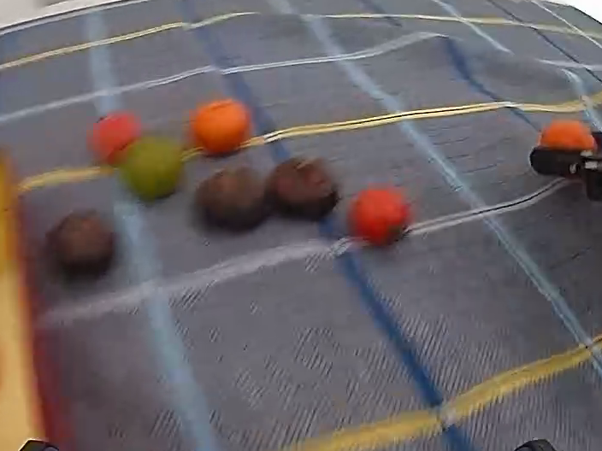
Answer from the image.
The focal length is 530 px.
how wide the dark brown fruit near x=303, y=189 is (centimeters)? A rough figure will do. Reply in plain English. The dark brown fruit near x=303, y=189 measures 4 cm across.
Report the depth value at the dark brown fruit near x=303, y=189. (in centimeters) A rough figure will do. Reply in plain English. The distance from the camera to the dark brown fruit near x=303, y=189 is 28 cm.
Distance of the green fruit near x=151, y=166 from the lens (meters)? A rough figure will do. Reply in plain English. Looking through the camera, the green fruit near x=151, y=166 is about 0.28 m away.
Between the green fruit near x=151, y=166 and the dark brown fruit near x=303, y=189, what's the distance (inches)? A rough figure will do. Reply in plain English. distance from the green fruit near x=151, y=166 to the dark brown fruit near x=303, y=189 is roughly 3 in
